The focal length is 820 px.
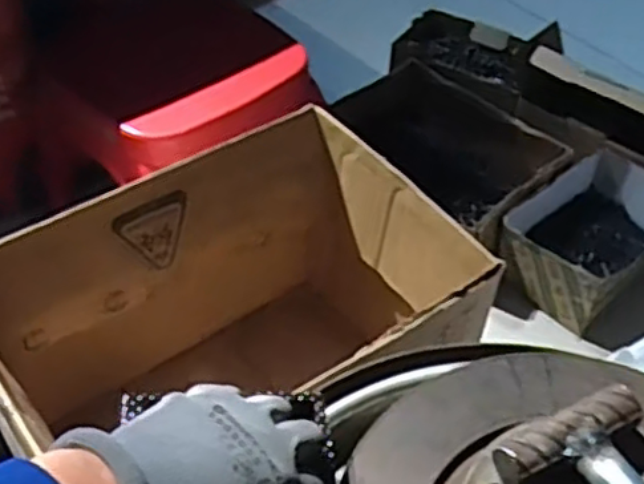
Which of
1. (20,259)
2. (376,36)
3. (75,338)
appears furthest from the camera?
(376,36)

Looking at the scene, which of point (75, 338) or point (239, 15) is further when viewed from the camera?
point (239, 15)

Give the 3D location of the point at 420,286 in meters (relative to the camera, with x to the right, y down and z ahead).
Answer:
(0.092, 0.042, 0.770)

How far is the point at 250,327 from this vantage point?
3.125 ft

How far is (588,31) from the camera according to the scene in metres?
1.289

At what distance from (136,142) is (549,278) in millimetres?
474

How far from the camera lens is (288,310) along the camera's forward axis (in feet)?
3.238

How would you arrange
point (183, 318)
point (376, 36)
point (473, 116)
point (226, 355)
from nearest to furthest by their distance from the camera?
point (183, 318) < point (226, 355) < point (473, 116) < point (376, 36)

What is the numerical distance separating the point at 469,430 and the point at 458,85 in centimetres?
64.4

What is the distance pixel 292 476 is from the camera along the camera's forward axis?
39.4 cm

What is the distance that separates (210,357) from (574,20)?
2.654ft

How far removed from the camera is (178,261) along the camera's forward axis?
30.20 inches

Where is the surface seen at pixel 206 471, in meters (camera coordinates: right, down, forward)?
(-0.052, 0.103, 0.370)

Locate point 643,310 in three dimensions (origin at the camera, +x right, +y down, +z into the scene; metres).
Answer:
(0.375, 0.080, 0.962)

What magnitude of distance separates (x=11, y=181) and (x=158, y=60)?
0.222 metres

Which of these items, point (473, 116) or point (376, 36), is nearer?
point (473, 116)

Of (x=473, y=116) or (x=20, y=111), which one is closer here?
(x=20, y=111)

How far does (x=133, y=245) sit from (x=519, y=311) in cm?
46.9

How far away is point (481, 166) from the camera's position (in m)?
1.032

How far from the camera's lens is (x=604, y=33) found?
1.289 meters

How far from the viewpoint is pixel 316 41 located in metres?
1.212

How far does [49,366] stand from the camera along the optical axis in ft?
2.493

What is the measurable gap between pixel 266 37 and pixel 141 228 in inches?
16.33
